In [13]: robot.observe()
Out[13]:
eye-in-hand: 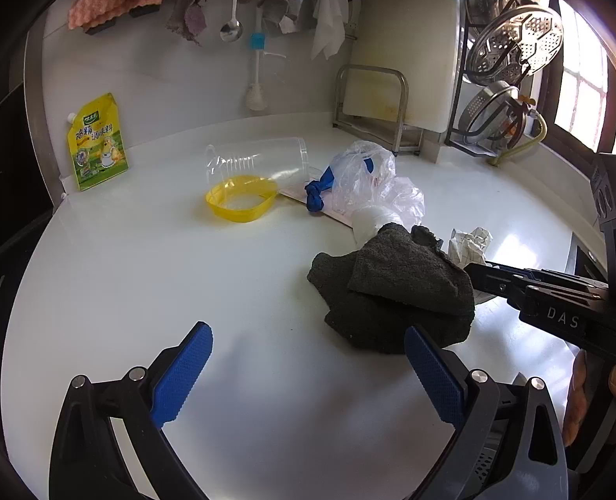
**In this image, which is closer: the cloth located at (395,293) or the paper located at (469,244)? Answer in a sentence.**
Of the cloth located at (395,293) and the paper located at (469,244), the shallower in depth is the cloth.

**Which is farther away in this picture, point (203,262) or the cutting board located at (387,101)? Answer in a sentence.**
Depth comparison of point (203,262) and the cutting board located at (387,101): the farther is the cutting board located at (387,101).

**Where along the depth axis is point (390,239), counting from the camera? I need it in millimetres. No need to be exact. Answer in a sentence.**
Point (390,239) appears at a camera distance of 141 mm.

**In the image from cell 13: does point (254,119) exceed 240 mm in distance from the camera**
Yes

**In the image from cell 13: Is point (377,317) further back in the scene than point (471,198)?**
No

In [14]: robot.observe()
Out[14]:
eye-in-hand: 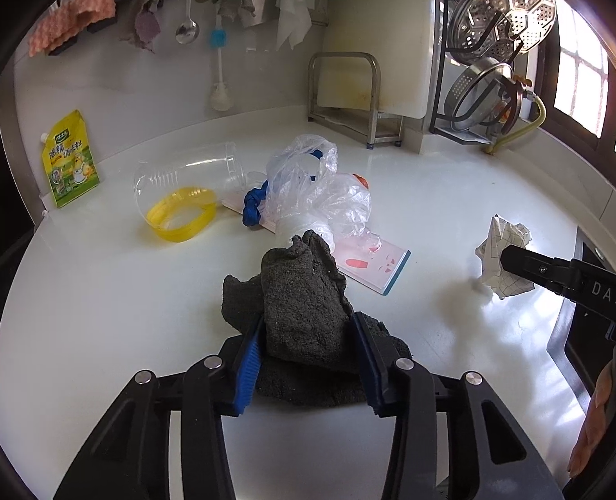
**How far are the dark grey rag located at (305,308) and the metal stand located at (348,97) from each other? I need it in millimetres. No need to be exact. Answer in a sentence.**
Measured in 3D, the distance from the dark grey rag located at (305,308) to the metal stand located at (348,97) is 412 mm.

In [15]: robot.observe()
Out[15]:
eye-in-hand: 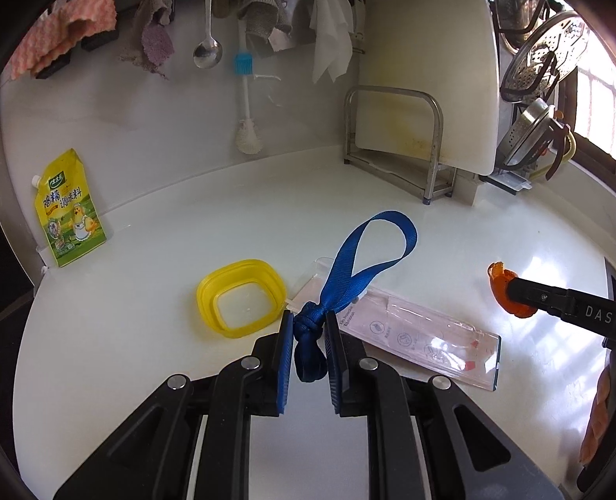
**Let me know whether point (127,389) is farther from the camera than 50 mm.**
Yes

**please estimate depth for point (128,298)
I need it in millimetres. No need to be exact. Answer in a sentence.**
Seen from the camera, point (128,298) lies at a depth of 204 mm.

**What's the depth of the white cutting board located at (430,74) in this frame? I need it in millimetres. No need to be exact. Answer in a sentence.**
From the lens, the white cutting board located at (430,74) is about 244 mm away.

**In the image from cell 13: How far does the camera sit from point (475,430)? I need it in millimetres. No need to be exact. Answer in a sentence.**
The camera sees point (475,430) at a depth of 39 mm.

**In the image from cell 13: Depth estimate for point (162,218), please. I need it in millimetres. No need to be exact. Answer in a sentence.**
The picture puts point (162,218) at a depth of 239 mm.

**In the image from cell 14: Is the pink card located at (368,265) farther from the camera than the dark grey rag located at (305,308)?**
Yes

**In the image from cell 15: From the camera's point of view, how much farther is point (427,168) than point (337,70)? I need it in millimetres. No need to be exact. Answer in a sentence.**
Point (427,168) is farther from the camera than point (337,70) by 61 mm.

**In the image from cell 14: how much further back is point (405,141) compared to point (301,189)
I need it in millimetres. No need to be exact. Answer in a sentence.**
Point (405,141) is farther from the camera than point (301,189) by 205 mm.

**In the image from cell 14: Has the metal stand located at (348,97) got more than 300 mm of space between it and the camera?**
Yes

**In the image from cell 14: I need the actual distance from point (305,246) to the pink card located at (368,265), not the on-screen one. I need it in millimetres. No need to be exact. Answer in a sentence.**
A string stretched from point (305,246) to the pink card located at (368,265) would measure 82 mm.

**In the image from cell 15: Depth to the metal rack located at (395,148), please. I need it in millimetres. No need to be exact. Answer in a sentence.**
The estimated depth of the metal rack located at (395,148) from the camera is 356 mm.

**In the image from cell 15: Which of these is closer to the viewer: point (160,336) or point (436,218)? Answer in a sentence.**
Of point (160,336) and point (436,218), nearest the camera position is point (160,336).

